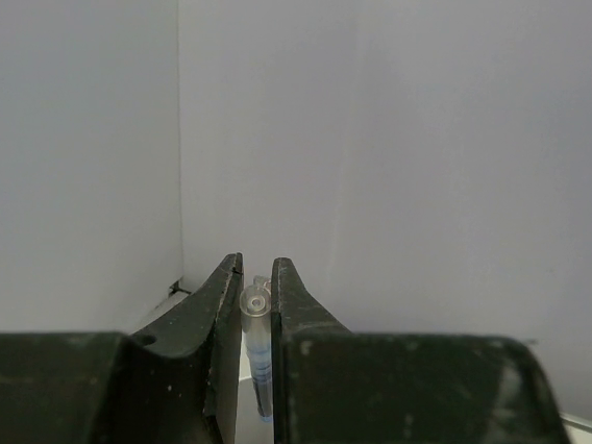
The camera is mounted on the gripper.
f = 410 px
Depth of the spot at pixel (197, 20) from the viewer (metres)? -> about 0.518 m
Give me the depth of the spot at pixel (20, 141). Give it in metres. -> about 0.365 m
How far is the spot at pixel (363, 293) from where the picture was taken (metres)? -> about 0.554 m
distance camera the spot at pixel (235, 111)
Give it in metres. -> about 0.539 m
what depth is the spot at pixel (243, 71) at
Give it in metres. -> about 0.517 m
